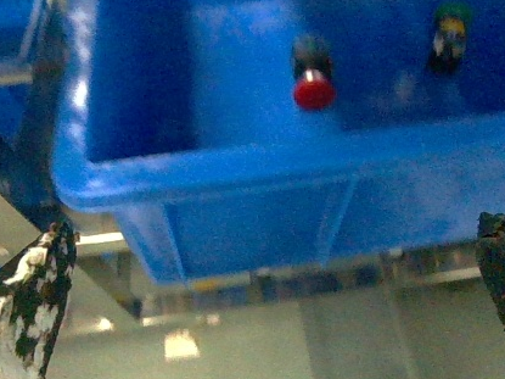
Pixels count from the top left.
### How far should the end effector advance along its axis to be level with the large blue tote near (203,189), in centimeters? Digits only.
10.7

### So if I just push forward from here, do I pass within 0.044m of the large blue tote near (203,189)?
No

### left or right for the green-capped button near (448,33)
right

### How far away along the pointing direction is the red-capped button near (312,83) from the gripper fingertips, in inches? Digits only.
13.2

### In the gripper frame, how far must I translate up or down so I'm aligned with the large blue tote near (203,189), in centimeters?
7.2 down

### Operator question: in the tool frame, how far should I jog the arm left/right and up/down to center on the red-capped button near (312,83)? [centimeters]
6.2 right, 12.8 down

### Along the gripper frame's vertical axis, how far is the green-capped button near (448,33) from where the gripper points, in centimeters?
9.9 down

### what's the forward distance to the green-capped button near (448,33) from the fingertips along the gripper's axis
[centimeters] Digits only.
38.6

